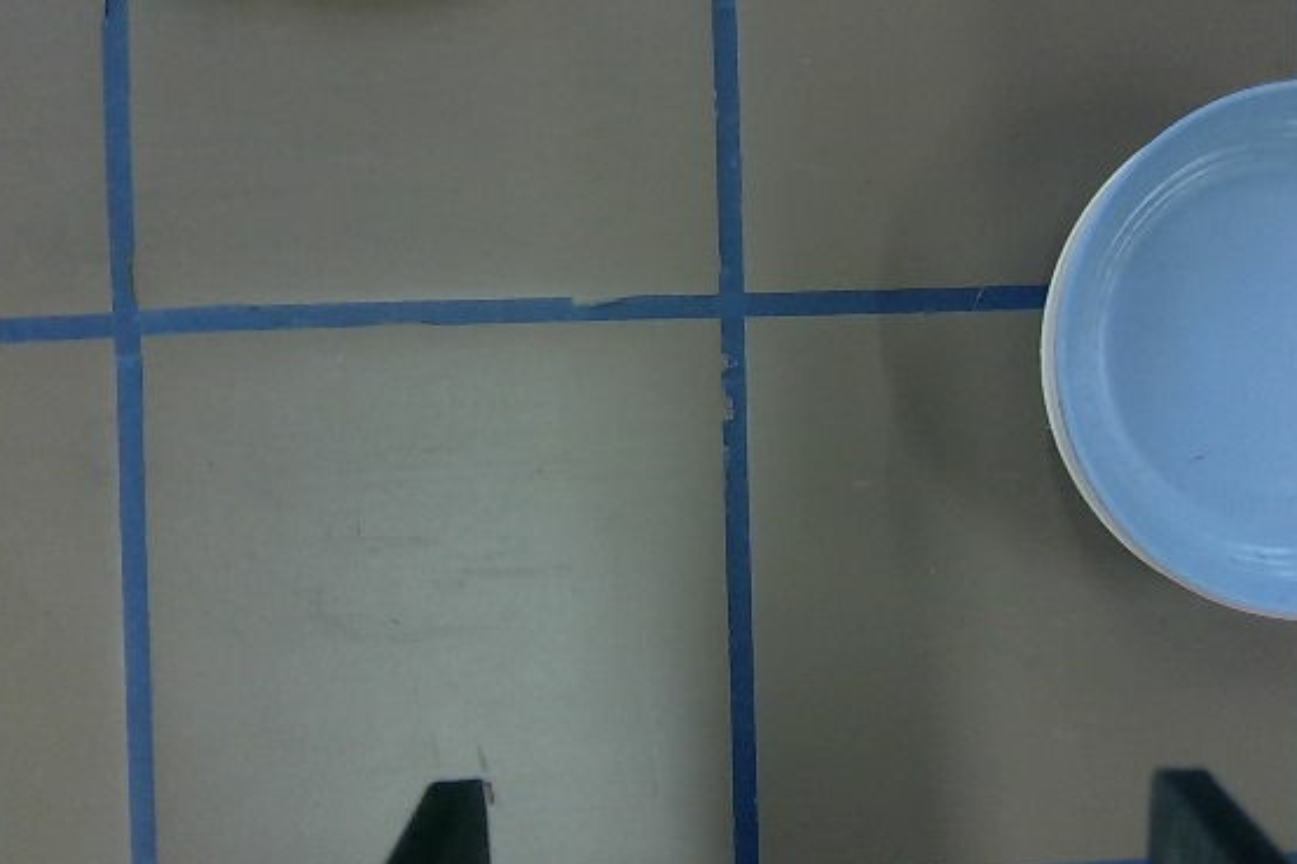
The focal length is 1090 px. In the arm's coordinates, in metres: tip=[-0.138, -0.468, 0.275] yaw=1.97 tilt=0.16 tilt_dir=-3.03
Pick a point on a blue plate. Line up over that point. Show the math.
Blue plate: at (1270, 347)
Going straight down, the gripper lands at: (732, 579)
Gap right in the picture ≈ 0.221 m
Gap up in the picture ≈ 0.091 m
Picture right, in the arm's axes = (cos(yaw), sin(yaw)) = (cos(1.97), sin(1.97)) = (-0.389, 0.921)
Picture up, in the arm's axes = (-sin(yaw), cos(yaw)) = (-0.921, -0.389)
Move = gap right × picture right + gap up × picture up = 0.221 × (-0.389, 0.921) + 0.091 × (-0.921, -0.389) = (-0.170, 0.168) m
New position = tip + move = (-0.138, -0.468) + (-0.170, 0.168) = (-0.308, -0.300) m
Distance to move = √((-0.170)² + 0.168²) = 0.239 m
Lined up to begin with (within 0.02 m)? 0.239 ≥ 0.02, so no
